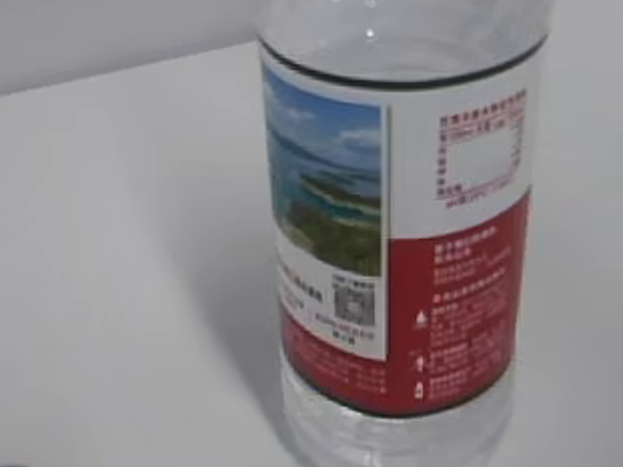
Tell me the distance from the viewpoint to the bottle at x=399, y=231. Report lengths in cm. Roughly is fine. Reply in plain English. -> In camera coordinates, the bottle at x=399, y=231 has a depth of 20 cm.
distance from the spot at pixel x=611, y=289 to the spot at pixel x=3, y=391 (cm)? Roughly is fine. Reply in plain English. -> The direct distance between the spot at pixel x=611, y=289 and the spot at pixel x=3, y=391 works out to 19 cm.
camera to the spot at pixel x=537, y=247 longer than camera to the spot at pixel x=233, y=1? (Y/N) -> N
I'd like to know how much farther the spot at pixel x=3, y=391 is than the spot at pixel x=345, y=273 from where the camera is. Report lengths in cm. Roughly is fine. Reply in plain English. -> The depth gap between the spot at pixel x=345, y=273 and the farther spot at pixel x=3, y=391 is 8 cm.
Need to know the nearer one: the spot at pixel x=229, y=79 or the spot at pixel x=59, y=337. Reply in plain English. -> Of the spot at pixel x=59, y=337 and the spot at pixel x=229, y=79, the one nearer the lens is the spot at pixel x=59, y=337.
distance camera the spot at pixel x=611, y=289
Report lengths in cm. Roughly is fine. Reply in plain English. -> Seen from the camera, the spot at pixel x=611, y=289 lies at a depth of 32 cm.
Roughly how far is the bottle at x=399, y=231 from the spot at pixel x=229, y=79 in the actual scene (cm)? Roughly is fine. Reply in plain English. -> Measured in 3D, the distance from the bottle at x=399, y=231 to the spot at pixel x=229, y=79 is 27 cm.
